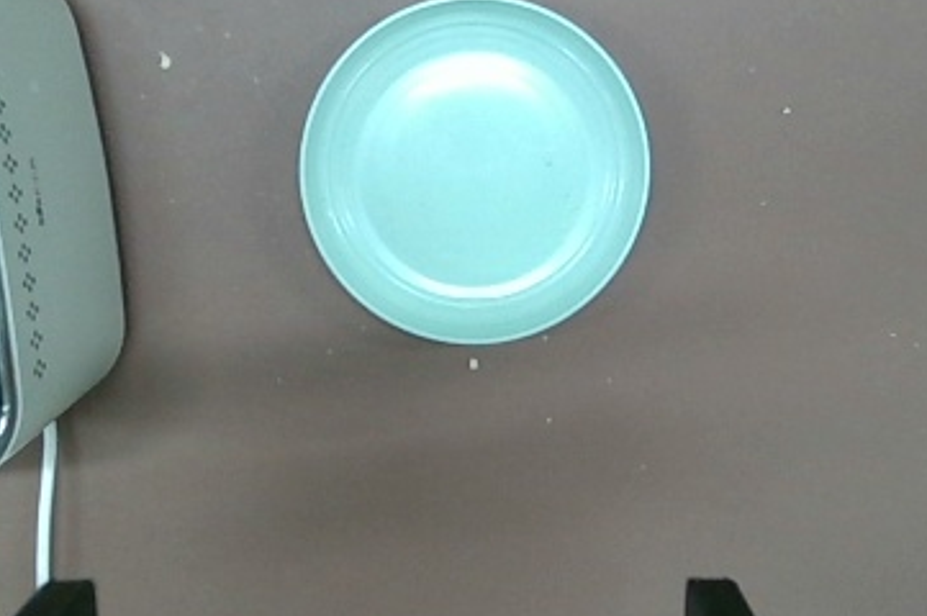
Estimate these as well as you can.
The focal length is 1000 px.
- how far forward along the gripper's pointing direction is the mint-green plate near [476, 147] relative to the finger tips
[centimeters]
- Counting only the direction the gripper points, the mint-green plate near [476, 147] is ahead of the jaw tips by 42.5 cm.
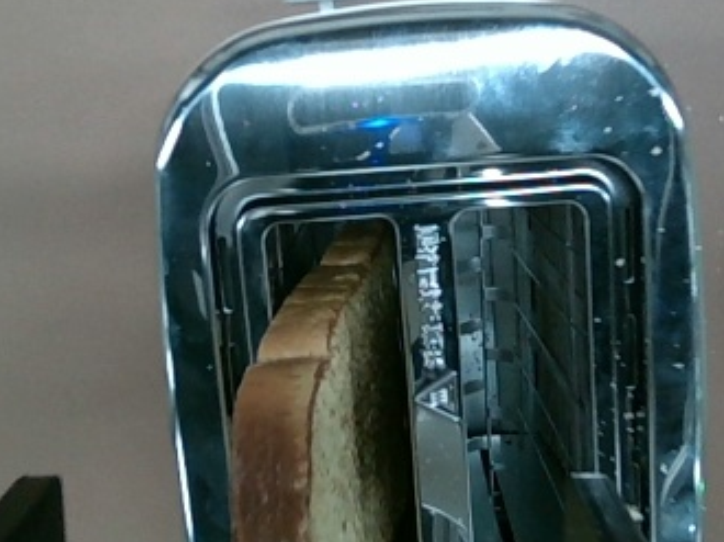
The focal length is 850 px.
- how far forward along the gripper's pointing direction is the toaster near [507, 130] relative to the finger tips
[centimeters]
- Counting only the direction the gripper points, the toaster near [507, 130] is ahead of the jaw tips by 7.0 cm.
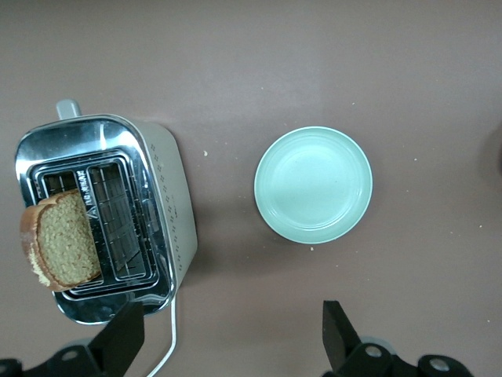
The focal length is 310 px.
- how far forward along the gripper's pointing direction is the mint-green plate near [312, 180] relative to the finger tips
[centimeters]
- Counting only the direction the gripper points, the mint-green plate near [312, 180] is ahead of the jaw tips by 36.8 cm.
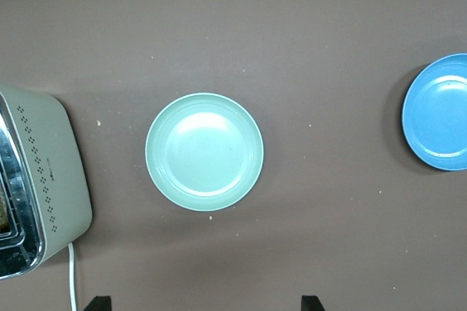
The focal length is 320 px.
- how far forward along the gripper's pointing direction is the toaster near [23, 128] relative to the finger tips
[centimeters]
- Counting only the direction the gripper points, the toaster near [23, 128] is ahead of the jaw tips by 24.2 cm.
